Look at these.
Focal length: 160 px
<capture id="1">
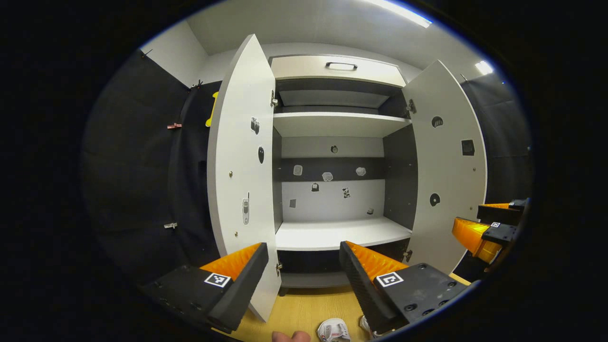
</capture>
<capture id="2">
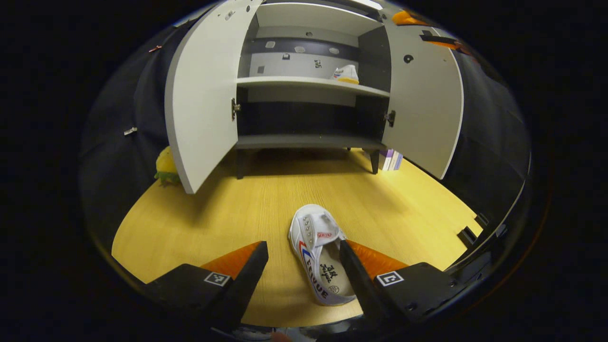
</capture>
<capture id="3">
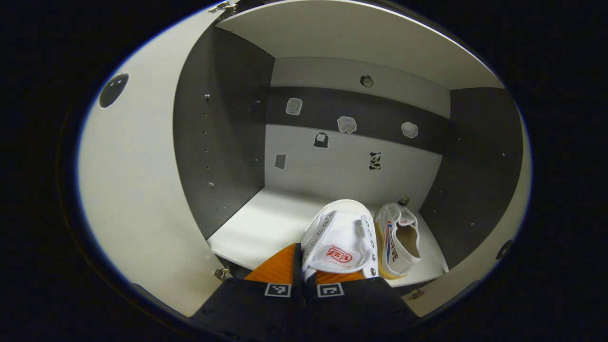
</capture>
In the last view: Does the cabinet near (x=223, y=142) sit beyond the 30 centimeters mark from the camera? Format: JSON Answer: {"value": false}
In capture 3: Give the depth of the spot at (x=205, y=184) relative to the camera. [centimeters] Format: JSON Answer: {"value_cm": 21.0}
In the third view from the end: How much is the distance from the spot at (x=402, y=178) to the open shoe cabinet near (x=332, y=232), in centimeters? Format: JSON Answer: {"value_cm": 36.4}
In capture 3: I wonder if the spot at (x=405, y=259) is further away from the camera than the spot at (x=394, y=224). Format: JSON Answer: {"value": false}
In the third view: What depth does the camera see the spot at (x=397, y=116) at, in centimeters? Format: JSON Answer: {"value_cm": 29.4}
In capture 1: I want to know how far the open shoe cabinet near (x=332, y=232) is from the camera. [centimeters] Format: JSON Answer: {"value_cm": 51.0}
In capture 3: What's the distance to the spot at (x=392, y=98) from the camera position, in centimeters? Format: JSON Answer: {"value_cm": 28.0}
